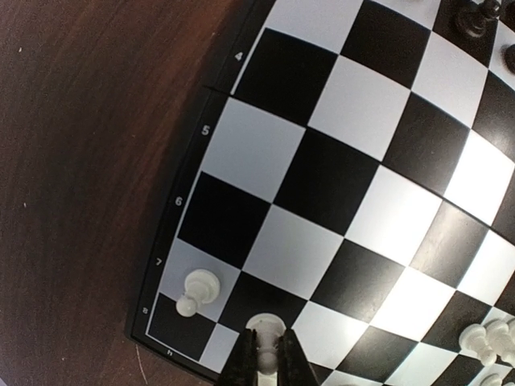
Estimate how far from the lens the white pawn is. In cm, please. Round it.
=> 11 centimetres
